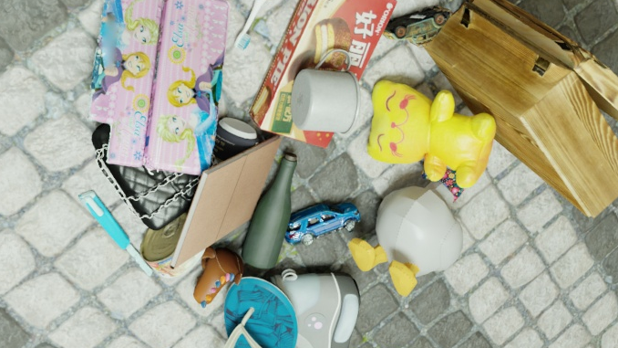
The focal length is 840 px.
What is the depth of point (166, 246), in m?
1.139
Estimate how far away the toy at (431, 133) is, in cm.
121.8
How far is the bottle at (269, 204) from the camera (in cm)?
122.4
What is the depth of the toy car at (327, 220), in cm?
126.5
